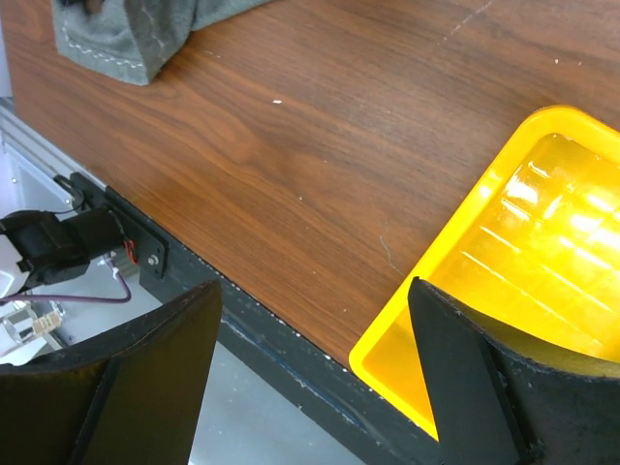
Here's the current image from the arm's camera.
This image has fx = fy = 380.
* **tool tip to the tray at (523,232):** 7.4 inches
